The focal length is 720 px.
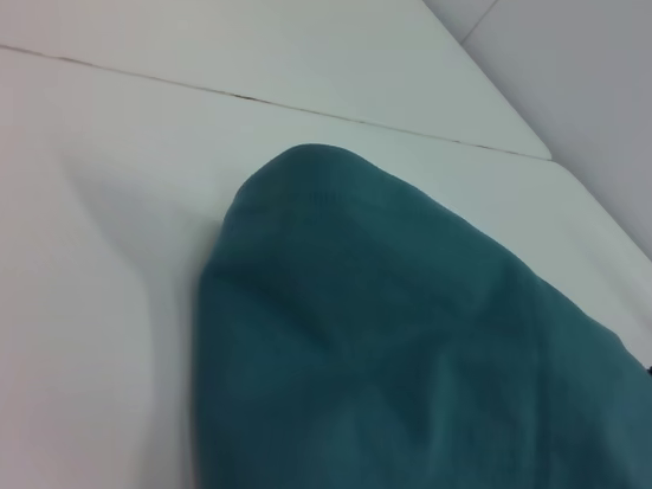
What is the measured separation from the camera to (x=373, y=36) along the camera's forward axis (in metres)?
0.67

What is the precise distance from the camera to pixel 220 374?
0.787 ft

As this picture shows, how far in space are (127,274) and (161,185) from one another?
6.2 centimetres

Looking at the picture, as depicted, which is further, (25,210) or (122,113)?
(122,113)

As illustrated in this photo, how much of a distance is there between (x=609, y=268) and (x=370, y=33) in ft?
0.98

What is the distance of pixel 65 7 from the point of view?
1.198ft

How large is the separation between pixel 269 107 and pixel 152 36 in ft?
0.25

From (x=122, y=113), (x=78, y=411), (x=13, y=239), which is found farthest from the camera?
(x=122, y=113)

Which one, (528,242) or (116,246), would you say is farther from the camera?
(528,242)

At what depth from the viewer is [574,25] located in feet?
2.62

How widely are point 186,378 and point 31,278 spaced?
6.0cm

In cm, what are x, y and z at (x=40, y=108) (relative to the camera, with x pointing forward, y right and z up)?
(29.9, -11.7, 5.6)

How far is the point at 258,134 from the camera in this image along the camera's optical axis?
40.2 centimetres

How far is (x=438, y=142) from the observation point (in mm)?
582

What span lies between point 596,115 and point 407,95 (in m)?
0.27

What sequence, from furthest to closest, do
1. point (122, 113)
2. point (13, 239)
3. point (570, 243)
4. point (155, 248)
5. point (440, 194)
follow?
1. point (570, 243)
2. point (440, 194)
3. point (122, 113)
4. point (155, 248)
5. point (13, 239)

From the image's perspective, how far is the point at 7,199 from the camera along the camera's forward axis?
253 millimetres

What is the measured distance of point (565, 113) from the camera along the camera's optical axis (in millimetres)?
804

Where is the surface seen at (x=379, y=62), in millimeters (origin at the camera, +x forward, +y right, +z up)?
(631, 46, 158)

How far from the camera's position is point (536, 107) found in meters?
0.83

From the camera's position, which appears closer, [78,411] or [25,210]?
[78,411]

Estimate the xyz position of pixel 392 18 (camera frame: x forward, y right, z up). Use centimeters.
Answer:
(75.5, 6.8, 23.3)

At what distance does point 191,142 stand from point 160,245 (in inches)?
3.28
